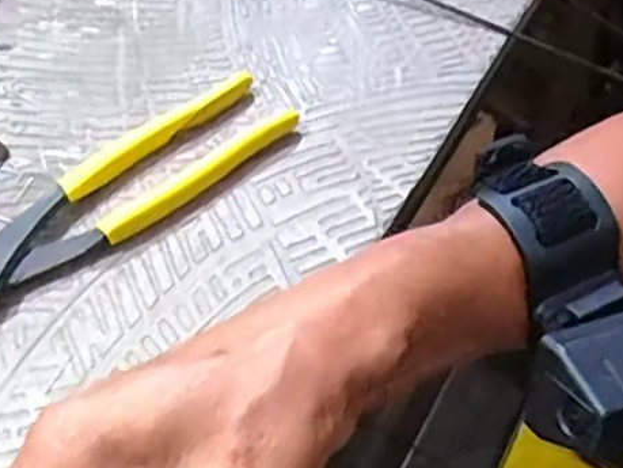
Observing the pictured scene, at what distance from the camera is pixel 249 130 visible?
1.264ft

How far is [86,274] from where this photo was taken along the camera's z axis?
0.344m

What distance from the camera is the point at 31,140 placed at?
39.3cm

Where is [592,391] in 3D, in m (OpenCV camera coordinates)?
(0.078, 0.044, 0.213)

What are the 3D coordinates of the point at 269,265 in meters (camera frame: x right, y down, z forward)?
(-0.018, 0.013, 0.341)

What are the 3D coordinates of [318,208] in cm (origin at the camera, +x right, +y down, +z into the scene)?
(0.3, -1.2, 35.8)

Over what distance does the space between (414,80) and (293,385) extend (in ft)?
0.811

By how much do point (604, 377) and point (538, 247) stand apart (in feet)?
0.147

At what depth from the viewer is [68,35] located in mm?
440

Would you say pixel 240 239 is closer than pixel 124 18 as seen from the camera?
Yes

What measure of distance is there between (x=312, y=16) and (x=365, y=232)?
14.9cm

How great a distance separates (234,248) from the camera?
1.143 feet

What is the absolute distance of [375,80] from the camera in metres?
0.406

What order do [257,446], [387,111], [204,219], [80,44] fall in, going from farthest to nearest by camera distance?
[80,44] → [387,111] → [204,219] → [257,446]

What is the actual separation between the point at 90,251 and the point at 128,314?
0.036 m

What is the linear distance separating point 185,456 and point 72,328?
0.159 metres

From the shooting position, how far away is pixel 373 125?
0.388 meters

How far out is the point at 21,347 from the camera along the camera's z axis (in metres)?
0.326

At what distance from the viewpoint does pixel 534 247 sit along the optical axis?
0.786 ft

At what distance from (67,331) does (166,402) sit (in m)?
0.154

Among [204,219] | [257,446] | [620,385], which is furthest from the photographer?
[204,219]

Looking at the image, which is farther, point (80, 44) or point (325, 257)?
point (80, 44)

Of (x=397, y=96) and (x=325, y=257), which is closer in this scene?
(x=325, y=257)
